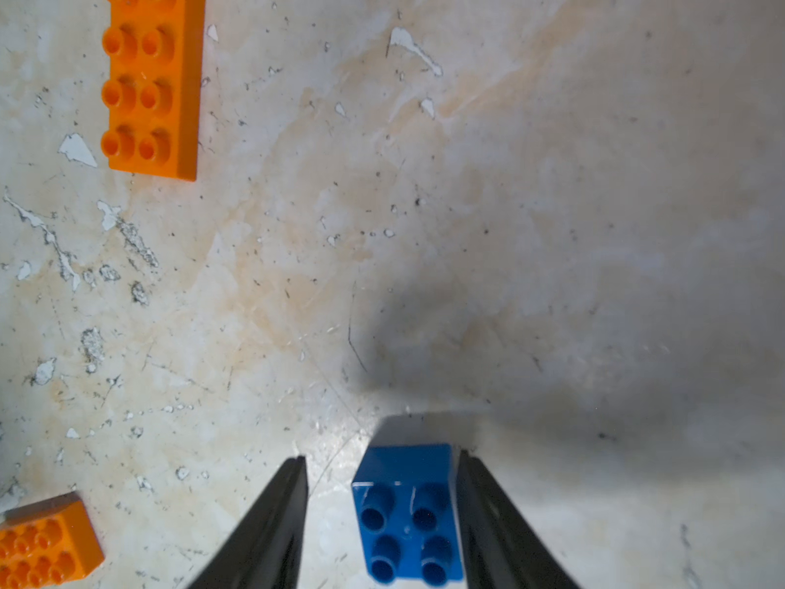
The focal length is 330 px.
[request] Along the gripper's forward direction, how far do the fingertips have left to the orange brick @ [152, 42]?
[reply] 7.4 centimetres.
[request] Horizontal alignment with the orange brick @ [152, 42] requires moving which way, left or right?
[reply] The answer is left.
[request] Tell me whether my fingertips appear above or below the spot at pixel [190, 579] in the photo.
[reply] The fingertips appear above the spot at pixel [190, 579] in the photo.
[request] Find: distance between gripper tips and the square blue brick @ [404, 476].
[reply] Approximately 1.2 centimetres.
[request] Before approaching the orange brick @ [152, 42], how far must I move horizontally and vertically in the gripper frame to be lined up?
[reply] You'd move 7.7 centimetres to the left and 10.8 centimetres up.
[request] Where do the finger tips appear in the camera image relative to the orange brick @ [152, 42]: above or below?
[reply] The finger tips appear below the orange brick @ [152, 42] in the camera image.
